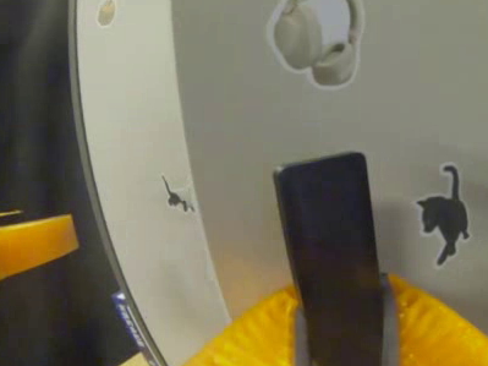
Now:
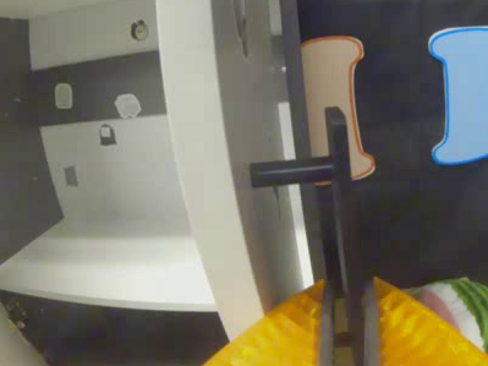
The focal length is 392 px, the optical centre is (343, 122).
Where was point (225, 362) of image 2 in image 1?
on the gripper
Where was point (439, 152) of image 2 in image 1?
out of view
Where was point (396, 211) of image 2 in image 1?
out of view
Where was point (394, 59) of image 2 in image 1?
out of view
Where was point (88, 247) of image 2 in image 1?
hidden
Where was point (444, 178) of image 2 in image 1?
out of view
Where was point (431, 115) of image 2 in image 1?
out of view
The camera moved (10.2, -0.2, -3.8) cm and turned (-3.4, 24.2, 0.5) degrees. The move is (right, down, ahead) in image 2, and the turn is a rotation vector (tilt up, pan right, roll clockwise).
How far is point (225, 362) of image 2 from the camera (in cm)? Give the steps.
Same point in image 1: it moves with the camera, so can't triangulate
Depth ≈ 8.2 cm
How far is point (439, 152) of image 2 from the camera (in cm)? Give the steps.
Same point in image 1: out of view, so can't triangulate
Depth ≈ 75.3 cm
